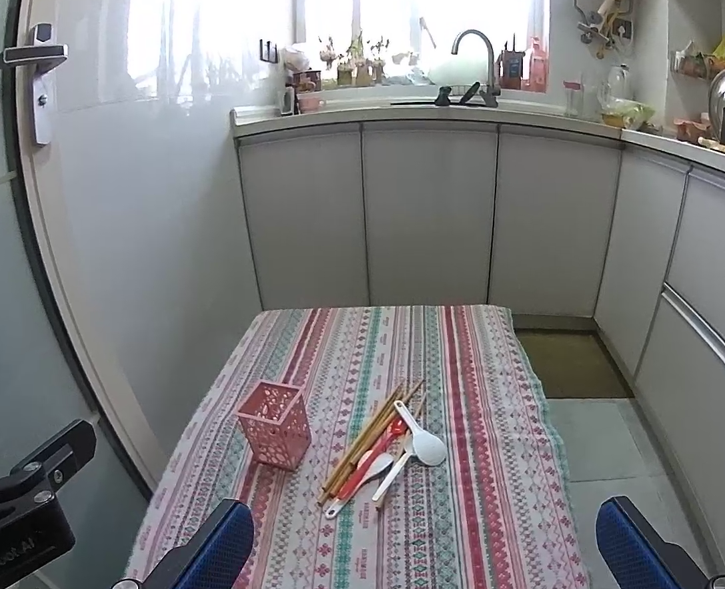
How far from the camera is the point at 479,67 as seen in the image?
137.7cm

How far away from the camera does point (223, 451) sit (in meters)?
0.594

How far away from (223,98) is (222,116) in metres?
0.060

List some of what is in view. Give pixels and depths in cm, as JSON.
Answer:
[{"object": "white rice paddle", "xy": [422, 442], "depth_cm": 56.4}, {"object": "red-handled spoon", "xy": [373, 456], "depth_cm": 55.2}, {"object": "striped tablecloth", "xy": [425, 556], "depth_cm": 40.9}, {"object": "pink perforated holder", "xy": [275, 426], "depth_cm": 50.4}]

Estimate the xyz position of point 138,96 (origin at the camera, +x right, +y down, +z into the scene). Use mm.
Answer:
(-505, -462, 741)

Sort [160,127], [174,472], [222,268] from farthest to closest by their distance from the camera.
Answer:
1. [222,268]
2. [160,127]
3. [174,472]

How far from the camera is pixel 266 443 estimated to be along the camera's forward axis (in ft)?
1.764

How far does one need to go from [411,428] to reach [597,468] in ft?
1.983

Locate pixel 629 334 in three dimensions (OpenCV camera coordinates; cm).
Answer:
(80.1, 8.8, 105.5)

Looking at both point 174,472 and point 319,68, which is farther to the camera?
point 319,68

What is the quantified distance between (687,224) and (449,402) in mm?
723

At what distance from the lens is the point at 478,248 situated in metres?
1.302

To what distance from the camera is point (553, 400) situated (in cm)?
108.4

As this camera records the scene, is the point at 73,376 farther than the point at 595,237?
No

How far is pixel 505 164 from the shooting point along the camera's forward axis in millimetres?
1171

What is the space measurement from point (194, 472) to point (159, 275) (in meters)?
0.510

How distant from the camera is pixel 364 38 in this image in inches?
62.79

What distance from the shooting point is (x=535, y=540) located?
1.318 feet
